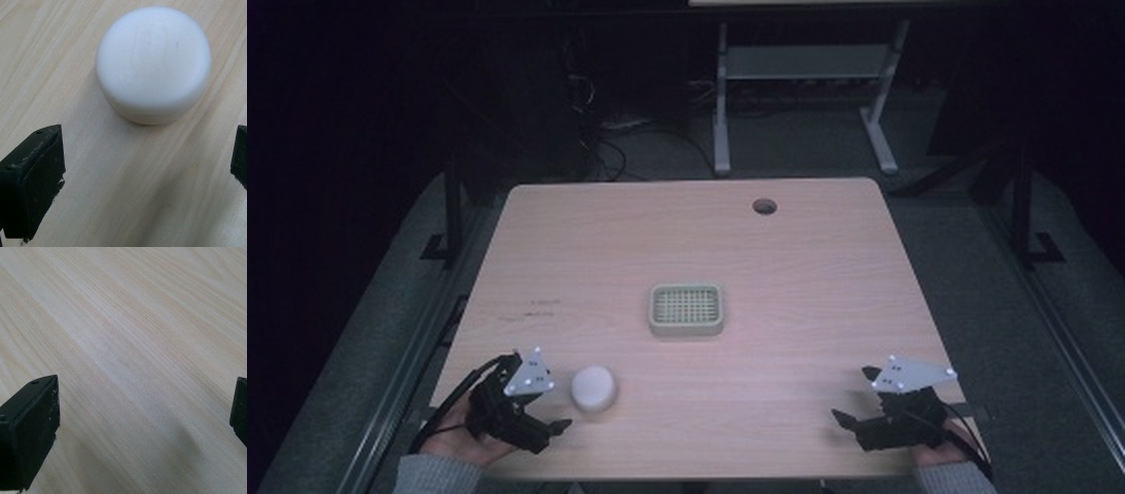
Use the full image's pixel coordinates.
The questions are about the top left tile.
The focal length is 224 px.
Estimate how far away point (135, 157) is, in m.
0.141
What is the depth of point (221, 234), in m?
0.124
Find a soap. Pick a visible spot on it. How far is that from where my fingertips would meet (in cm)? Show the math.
Where the fingertips would meet: at (147, 138), depth ≈ 11.4 cm
Soap: at (153, 63), depth ≈ 11.6 cm
Ahead = object depth - fingertip depth = 11.6 - 11.4 = 0.2 cm
Right of the fingertips ≈ 0.3 cm
Down from the fingertips ≈ -3.9 cm
Distance = √(ahead² + right² + down²) = √(0.2² + 0.3² + (-3.9)²) = 3.9 cm
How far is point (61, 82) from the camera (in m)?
0.162
